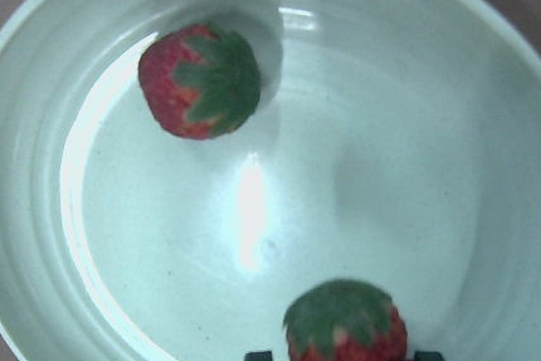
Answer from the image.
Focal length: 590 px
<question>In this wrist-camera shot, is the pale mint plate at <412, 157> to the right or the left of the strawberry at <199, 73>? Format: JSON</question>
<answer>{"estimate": "right"}</answer>
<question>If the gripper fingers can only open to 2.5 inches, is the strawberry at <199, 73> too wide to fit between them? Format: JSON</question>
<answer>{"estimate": false}</answer>
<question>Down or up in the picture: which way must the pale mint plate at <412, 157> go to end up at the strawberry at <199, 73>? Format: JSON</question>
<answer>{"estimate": "up"}</answer>
